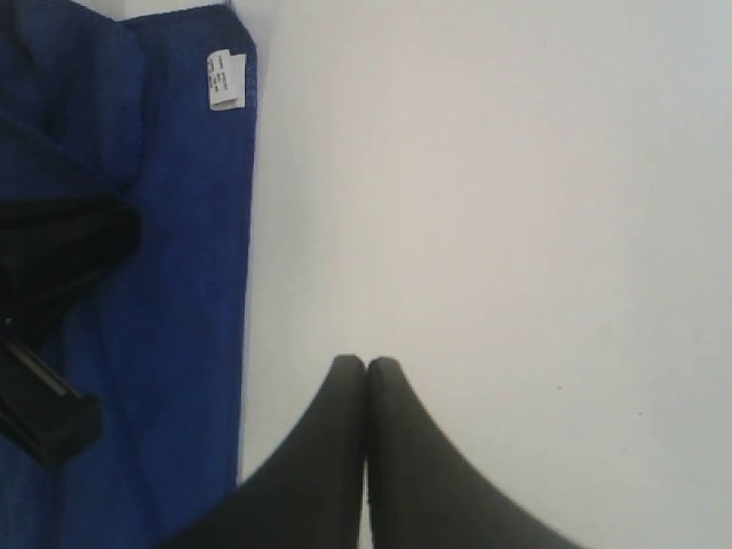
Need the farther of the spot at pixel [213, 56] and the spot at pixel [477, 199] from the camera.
spot at pixel [213, 56]
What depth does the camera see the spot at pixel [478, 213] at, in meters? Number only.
0.230
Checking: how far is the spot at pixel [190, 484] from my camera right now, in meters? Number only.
0.244
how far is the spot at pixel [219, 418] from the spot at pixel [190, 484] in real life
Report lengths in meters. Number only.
0.030
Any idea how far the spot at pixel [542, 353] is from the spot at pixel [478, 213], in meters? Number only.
0.060
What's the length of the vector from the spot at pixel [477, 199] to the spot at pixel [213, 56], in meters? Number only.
0.150
